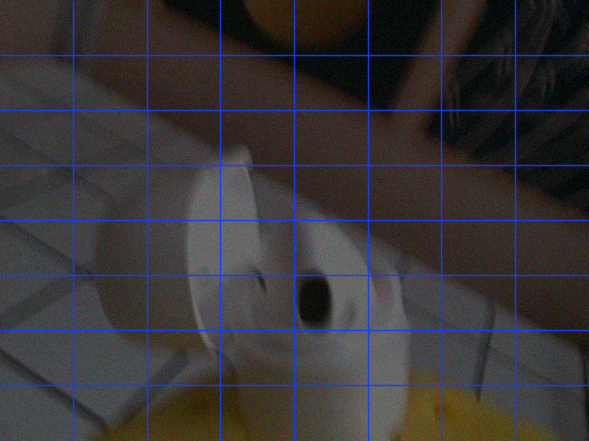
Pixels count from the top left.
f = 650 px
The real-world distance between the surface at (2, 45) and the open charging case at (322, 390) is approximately 78.3 cm.
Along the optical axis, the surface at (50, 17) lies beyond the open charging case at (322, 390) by 72.2 cm.
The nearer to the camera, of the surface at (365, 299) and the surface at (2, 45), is the surface at (365, 299).
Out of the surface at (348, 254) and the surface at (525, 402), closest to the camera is the surface at (348, 254).
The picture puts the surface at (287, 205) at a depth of 69.9 cm.
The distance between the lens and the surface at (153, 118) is 75.8 cm.
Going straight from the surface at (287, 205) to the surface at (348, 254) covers 62.4 cm.
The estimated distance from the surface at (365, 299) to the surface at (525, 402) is 53.6 cm.
